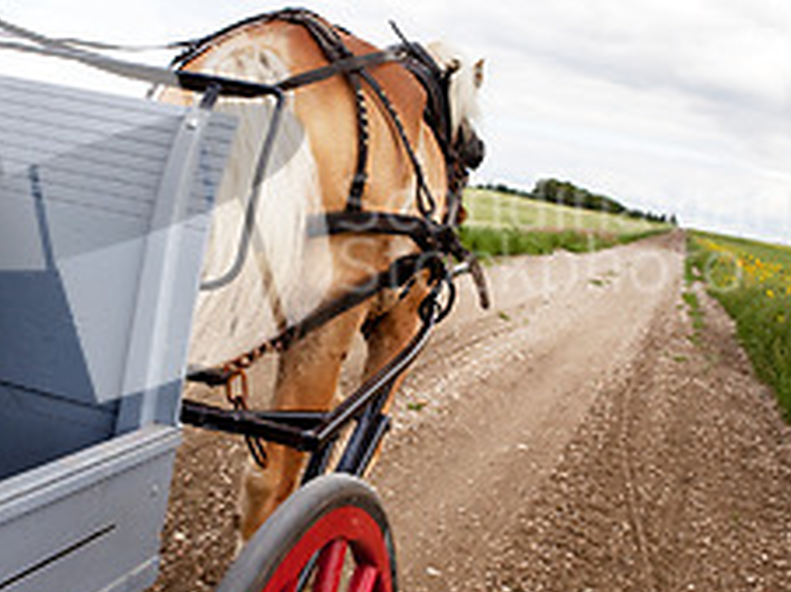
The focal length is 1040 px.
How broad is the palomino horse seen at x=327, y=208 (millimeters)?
Something like 627 mm.
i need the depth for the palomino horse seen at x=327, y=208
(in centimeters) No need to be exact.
279 cm or so.
